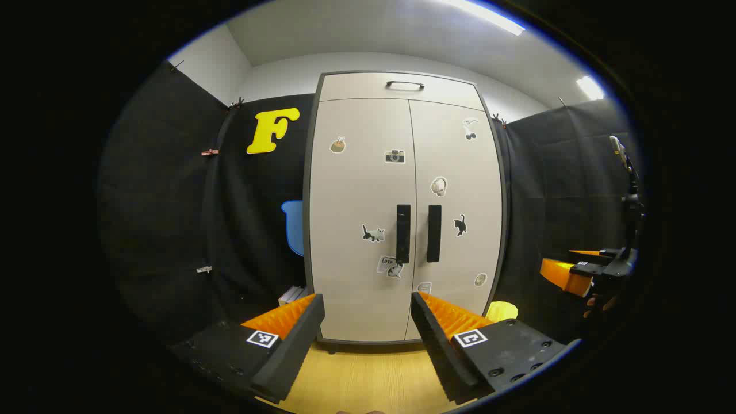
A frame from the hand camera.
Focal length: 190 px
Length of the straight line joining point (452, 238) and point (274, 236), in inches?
around 31.4 inches
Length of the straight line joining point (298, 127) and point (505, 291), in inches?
around 65.7 inches
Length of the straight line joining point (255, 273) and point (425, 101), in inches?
around 45.0 inches
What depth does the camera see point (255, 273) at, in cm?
around 80.7 centimetres
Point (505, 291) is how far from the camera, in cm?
around 82.5 centimetres
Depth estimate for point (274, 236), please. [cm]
around 83.2 centimetres
